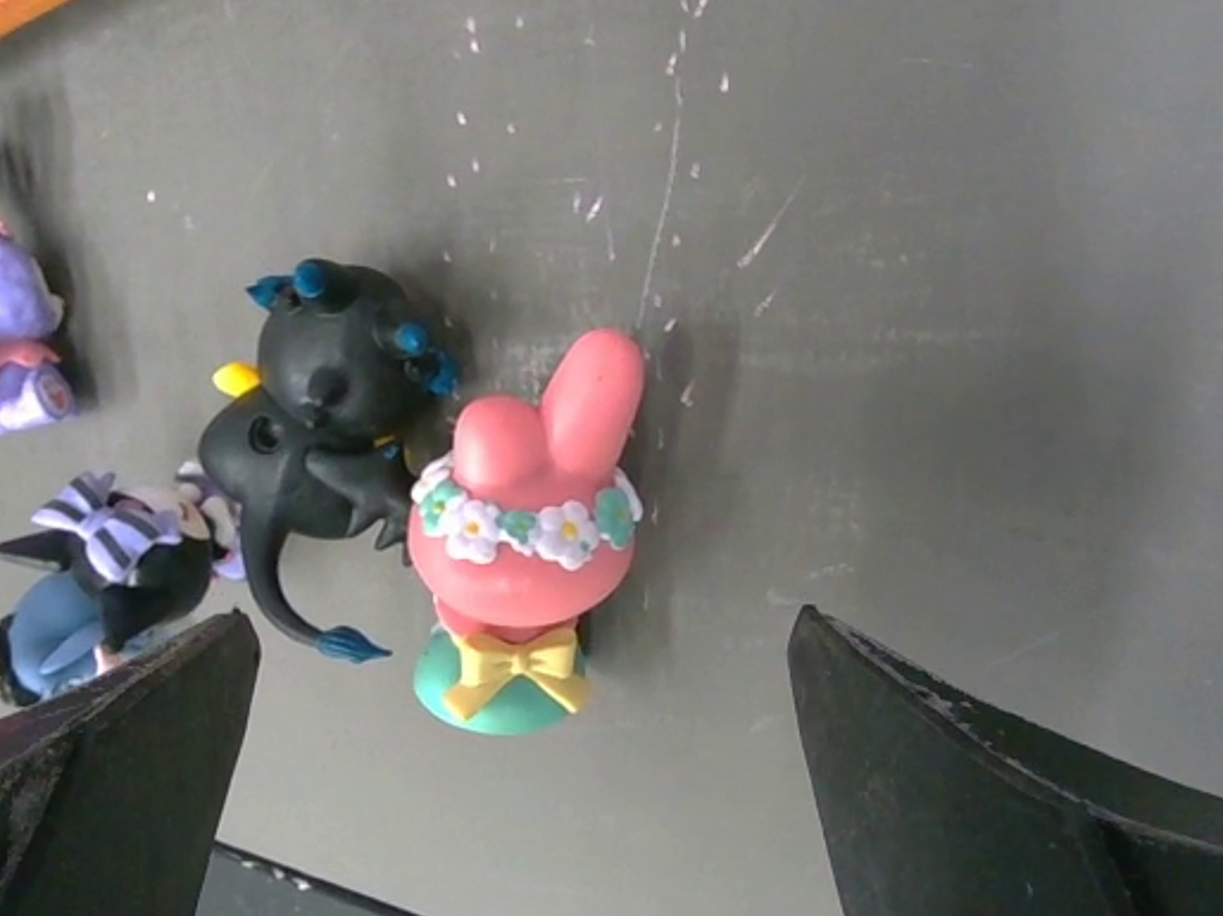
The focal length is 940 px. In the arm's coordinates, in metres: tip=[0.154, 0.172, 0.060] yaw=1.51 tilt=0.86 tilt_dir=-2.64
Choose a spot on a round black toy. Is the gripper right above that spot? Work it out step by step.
Round black toy: at (303, 448)
Going straight down, the gripper lands at: (597, 594)
Error right in the image ≈ -0.068 m
Error up in the image ≈ 0.023 m
Image right, in the arm's axes = (cos(yaw), sin(yaw)) = (cos(1.51), sin(1.51)) = (0.061, 0.998)
Image up, in the arm's axes = (-sin(yaw), cos(yaw)) = (-0.998, 0.061)
Move = error right × image right + error up × image up = -0.068 × (0.061, 0.998) + 0.023 × (-0.998, 0.061) = (-0.027, -0.066) m
New position = tip + move = (0.154, 0.172) + (-0.027, -0.066) = (0.127, 0.106) m
Length of the move = √((-0.027)² + (-0.066)²) = 0.071 m
Lined up (within 0.02 m)? 0.071 ≥ 0.02, so no
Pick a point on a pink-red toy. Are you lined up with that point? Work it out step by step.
Pink-red toy: at (527, 515)
Going straight down, the gripper lands at: (597, 594)
Error right in the image ≈ -0.009 m
Error up in the image ≈ 0.015 m
Image right, in the arm's axes = (cos(yaw), sin(yaw)) = (cos(1.51), sin(1.51)) = (0.061, 0.998)
Image up, in the arm's axes = (-sin(yaw), cos(yaw)) = (-0.998, 0.061)
Move = error right × image right + error up × image up = -0.009 × (0.061, 0.998) + 0.015 × (-0.998, 0.061) = (-0.016, -0.008) m
New position = tip + move = (0.154, 0.172) + (-0.016, -0.008) = (0.138, 0.164) m
Length of the move = √((-0.016)² + (-0.008)²) = 0.018 m
Lined up (within 0.02 m)? 0.018 < 0.02, so yes
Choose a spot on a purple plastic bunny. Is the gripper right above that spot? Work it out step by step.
Purple plastic bunny: at (3, 384)
Going straight down, the gripper lands at: (597, 594)
Error right in the image ≈ -0.183 m
Error up in the image ≈ 0.032 m
Image right, in the arm's axes = (cos(yaw), sin(yaw)) = (cos(1.51), sin(1.51)) = (0.061, 0.998)
Image up, in the arm's axes = (-sin(yaw), cos(yaw)) = (-0.998, 0.061)
Move = error right × image right + error up × image up = -0.183 × (0.061, 0.998) + 0.032 × (-0.998, 0.061) = (-0.043, -0.181) m
New position = tip + move = (0.154, 0.172) + (-0.043, -0.181) = (0.111, -0.009) m
Length of the move = √((-0.043)² + (-0.181)²) = 0.186 m
Lined up (within 0.02 m)? 0.186 ≥ 0.02, so no
